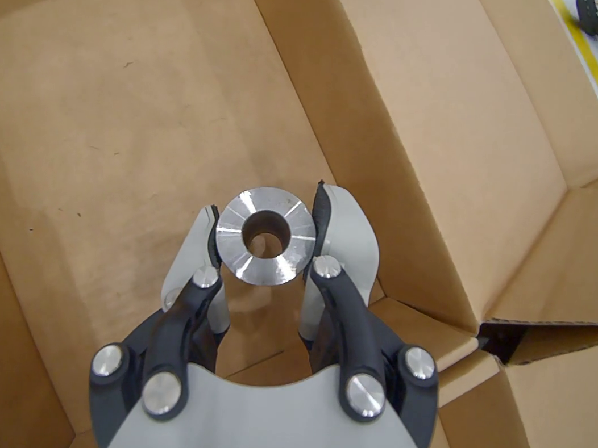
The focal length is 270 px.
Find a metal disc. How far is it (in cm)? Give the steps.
Pixel: (261, 210)
Edge pixels: (262, 284), (268, 187)
Size in pixels = √((268 - 262)² + (284 - 187)²) = 97 px
True size ≈ 4.0 cm
Depth = focal length × true size / size in pixels = 270 × 4.0 / 97 = 11.1 cm
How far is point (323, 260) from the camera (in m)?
0.09
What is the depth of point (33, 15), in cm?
16.2
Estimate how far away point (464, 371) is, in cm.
10.5
